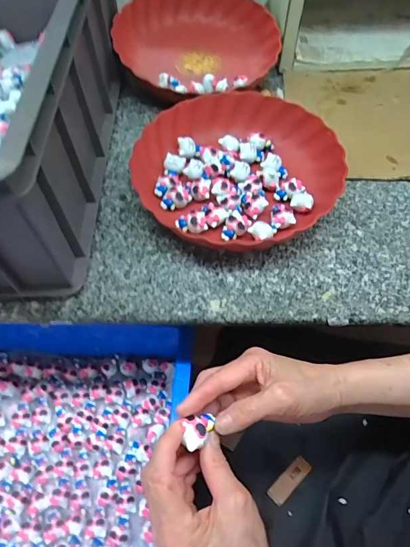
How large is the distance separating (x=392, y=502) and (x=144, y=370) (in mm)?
350

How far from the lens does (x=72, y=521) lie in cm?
45.4

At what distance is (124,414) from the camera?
52.2 cm

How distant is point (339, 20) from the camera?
0.751m

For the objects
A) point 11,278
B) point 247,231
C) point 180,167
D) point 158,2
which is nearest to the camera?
point 11,278

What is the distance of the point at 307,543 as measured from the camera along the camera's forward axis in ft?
1.223

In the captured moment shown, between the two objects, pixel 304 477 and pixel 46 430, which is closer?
pixel 304 477

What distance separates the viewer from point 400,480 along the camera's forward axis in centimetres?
36.8

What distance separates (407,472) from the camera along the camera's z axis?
1.200ft

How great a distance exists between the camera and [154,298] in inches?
15.97

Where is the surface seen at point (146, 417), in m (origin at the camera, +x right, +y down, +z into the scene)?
(-0.080, 0.199, 0.520)

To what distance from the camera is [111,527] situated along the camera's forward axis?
0.458m

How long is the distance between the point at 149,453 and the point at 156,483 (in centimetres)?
26.7

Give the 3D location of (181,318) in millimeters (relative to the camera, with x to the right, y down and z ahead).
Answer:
(-23, 47, 394)

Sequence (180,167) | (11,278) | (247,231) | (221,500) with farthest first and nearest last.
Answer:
1. (180,167)
2. (247,231)
3. (11,278)
4. (221,500)

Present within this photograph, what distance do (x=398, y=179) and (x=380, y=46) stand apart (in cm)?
30.8

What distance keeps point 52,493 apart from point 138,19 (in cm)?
71.4

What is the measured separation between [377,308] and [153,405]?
0.326 meters

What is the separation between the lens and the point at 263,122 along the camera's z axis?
20.20 inches

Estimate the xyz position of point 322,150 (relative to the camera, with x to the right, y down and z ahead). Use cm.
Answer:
(14.5, -15.0, 46.8)

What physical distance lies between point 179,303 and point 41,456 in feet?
0.997

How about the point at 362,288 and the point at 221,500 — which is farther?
the point at 362,288
